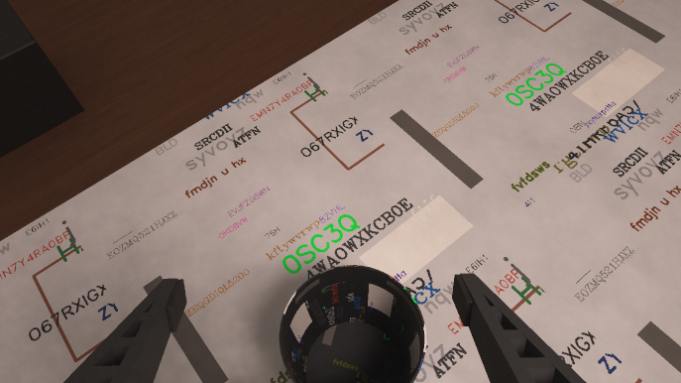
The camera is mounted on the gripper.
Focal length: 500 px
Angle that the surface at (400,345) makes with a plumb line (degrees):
7
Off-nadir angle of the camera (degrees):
31
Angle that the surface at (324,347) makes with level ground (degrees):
0
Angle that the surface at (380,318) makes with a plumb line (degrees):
6
